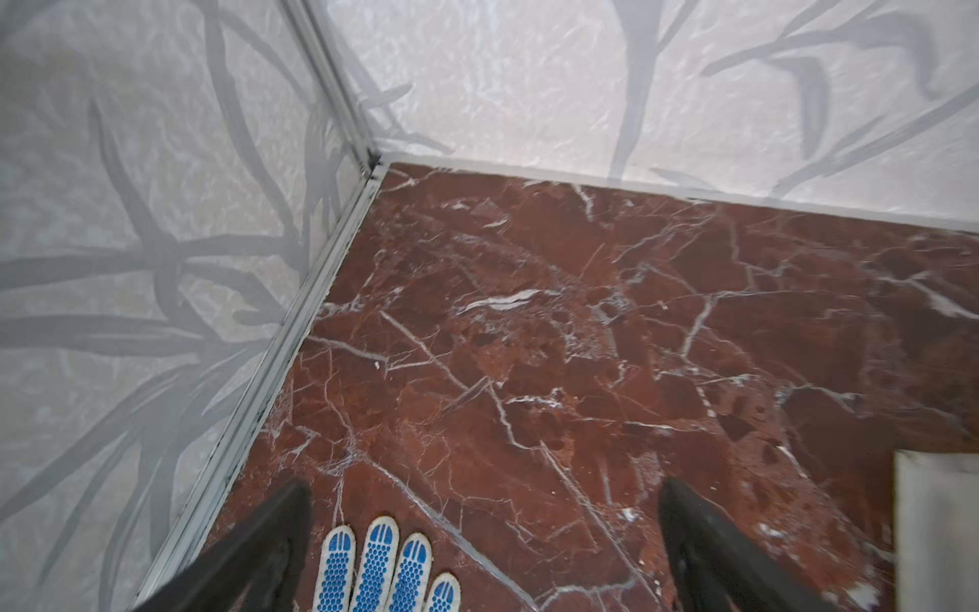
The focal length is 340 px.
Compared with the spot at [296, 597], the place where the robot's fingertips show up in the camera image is higher.
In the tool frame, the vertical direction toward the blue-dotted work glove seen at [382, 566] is down.
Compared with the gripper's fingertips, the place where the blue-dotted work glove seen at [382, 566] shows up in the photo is lower.
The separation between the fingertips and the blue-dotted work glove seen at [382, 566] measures 26.7 centimeters.
